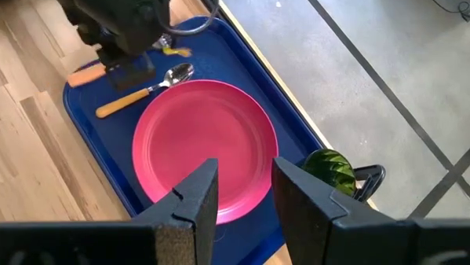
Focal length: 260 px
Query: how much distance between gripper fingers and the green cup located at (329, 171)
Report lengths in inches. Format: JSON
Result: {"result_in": 13.1}
